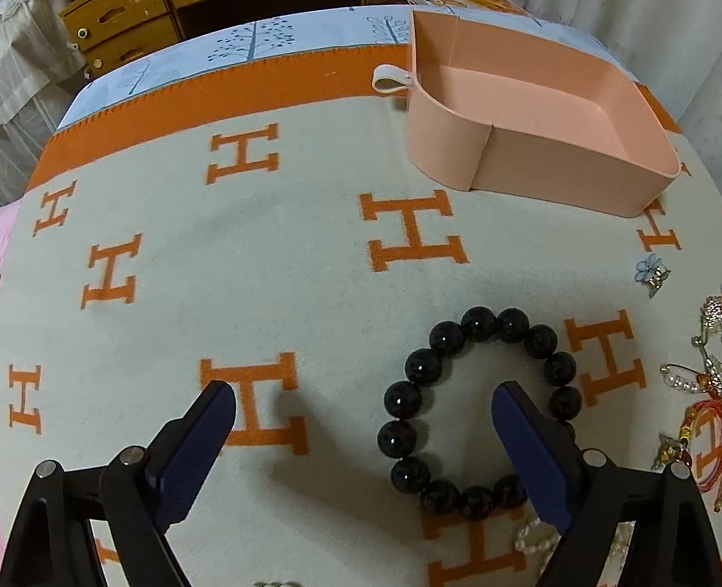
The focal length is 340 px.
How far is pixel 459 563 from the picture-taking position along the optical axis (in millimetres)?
108

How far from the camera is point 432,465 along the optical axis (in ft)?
0.41

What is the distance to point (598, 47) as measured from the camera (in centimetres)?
26.6

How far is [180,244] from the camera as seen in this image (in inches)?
6.52

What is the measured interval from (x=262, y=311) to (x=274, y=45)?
9.80 inches

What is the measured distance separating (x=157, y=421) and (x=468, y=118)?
19.5 cm

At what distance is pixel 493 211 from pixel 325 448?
141 mm

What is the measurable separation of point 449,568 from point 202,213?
0.700ft

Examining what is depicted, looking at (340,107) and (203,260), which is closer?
(203,260)

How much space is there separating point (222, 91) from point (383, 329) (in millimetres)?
217

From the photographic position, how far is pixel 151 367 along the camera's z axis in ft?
0.47

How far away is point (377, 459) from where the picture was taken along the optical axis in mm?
127

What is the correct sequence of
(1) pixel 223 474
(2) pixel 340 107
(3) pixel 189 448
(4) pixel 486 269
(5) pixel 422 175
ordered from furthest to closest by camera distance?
(2) pixel 340 107
(5) pixel 422 175
(4) pixel 486 269
(1) pixel 223 474
(3) pixel 189 448

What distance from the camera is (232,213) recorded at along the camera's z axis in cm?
17.1

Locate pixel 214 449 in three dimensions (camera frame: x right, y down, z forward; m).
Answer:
(-0.046, 0.049, 0.093)

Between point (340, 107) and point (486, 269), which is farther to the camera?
point (340, 107)

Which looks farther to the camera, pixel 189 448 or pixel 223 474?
pixel 223 474

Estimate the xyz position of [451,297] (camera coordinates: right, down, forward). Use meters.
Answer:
(0.041, 0.002, 0.152)

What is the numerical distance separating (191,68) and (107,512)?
333 millimetres

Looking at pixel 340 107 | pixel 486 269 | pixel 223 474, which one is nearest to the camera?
pixel 223 474

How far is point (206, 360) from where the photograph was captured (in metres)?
0.14

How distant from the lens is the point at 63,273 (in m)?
0.16

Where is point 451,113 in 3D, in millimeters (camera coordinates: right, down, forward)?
(39, -78, 130)
